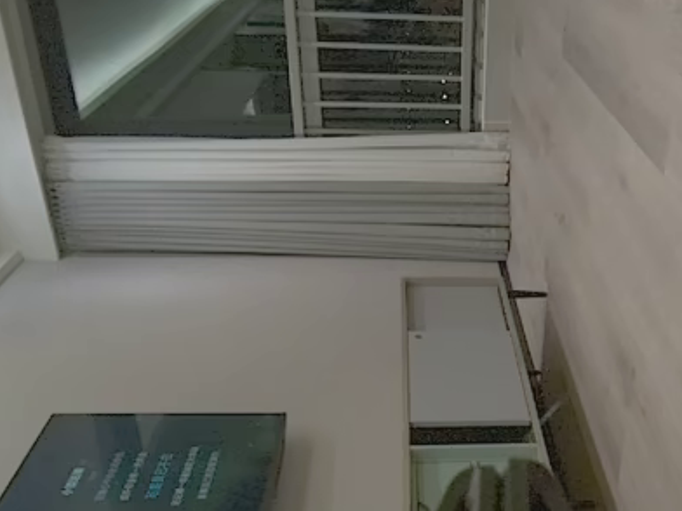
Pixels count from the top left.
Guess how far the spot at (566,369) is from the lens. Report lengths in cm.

263.7cm

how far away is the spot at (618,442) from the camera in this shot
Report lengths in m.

1.971m

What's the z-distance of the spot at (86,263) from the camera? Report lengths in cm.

420.2cm

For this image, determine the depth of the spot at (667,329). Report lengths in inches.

62.9in

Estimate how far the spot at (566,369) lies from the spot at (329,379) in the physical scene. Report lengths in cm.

83.8cm

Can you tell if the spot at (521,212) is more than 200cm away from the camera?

Yes

